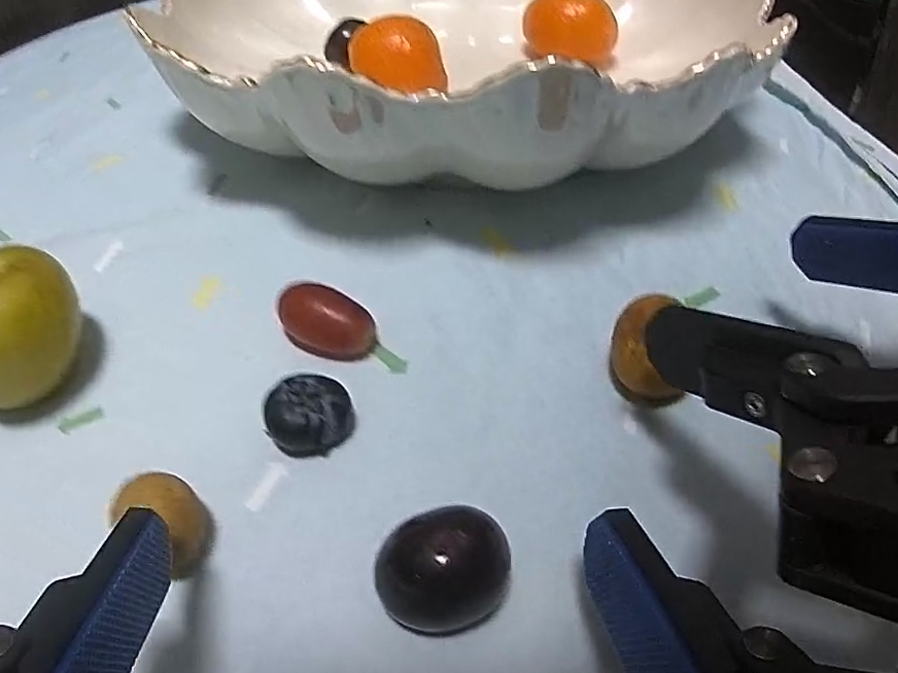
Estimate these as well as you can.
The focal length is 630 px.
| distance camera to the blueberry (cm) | 15.0 |
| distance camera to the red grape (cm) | 17.2 |
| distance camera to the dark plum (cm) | 11.3 |
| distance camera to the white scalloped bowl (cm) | 16.2 |
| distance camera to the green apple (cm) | 14.8 |
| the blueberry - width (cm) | 2.3 |
